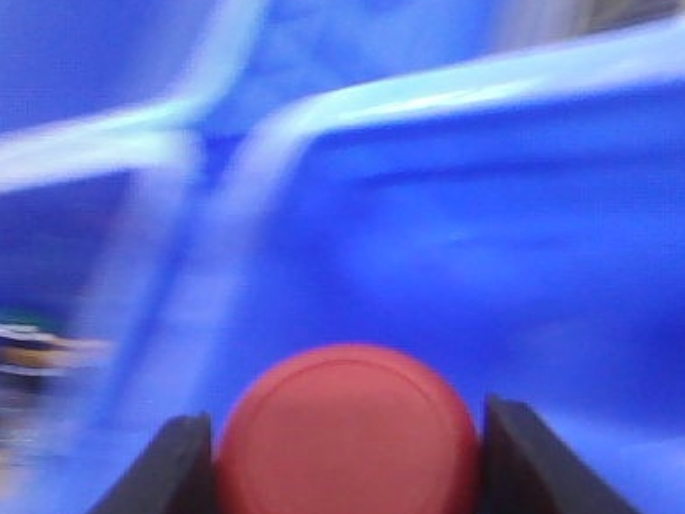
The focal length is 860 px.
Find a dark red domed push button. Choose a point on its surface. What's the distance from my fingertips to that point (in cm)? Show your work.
Where the fingertips would meet: pixel (348, 474), depth ≈ 11.7 cm
Dark red domed push button: pixel (346, 461), depth ≈ 10.9 cm
Ahead = object depth - fingertip depth = 10.9 - 11.7 = -0.8 cm
Right of the fingertips ≈ 0.0 cm
Down from the fingertips ≈ -0.4 cm
Total distance = √(ahead² + right² + down²) = √((-0.8)² + 0.0² + (-0.4)²) = 0.9 cm
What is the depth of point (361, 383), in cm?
11.6
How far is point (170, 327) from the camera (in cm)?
29.3
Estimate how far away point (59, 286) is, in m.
0.544
